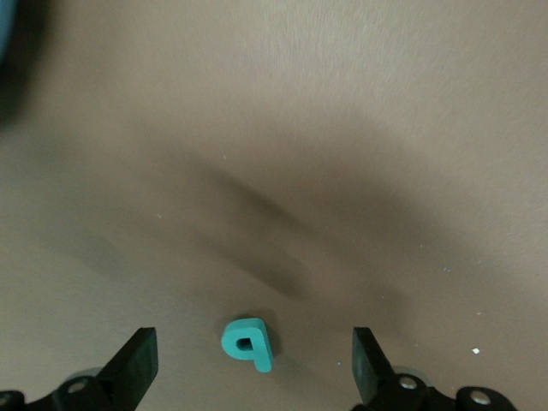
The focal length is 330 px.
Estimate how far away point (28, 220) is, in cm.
18.4
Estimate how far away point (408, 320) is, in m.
0.175
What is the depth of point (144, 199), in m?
0.172
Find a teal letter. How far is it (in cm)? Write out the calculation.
Location: (244, 342)
Edges: (226, 352), (269, 342)
Apparent size = √((269 − 226)² + (352 − 342)²) = 44 px
Actual size ≈ 2.6 cm
Distance from the camera = focal length × actual size / apparent size = 330 × 2.6 / 44 = 19.5 cm
